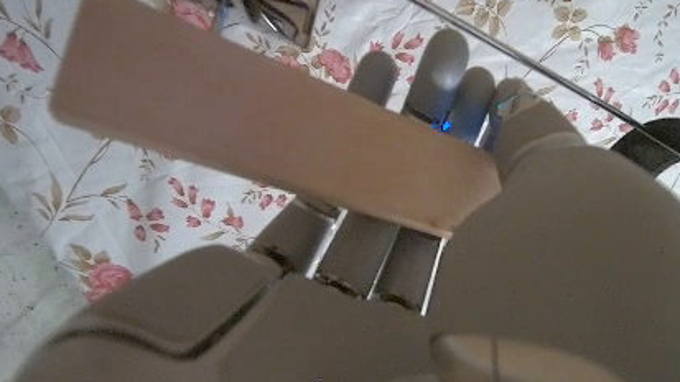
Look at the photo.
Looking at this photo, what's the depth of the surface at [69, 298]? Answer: ~28.4in
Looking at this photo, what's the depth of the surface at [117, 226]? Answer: ~22.0in
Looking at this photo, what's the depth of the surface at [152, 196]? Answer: ~21.3in
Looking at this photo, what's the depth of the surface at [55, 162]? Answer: ~20.7in
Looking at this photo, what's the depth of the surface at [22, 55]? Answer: ~18.9in
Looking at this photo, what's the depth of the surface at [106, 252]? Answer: ~22.6in
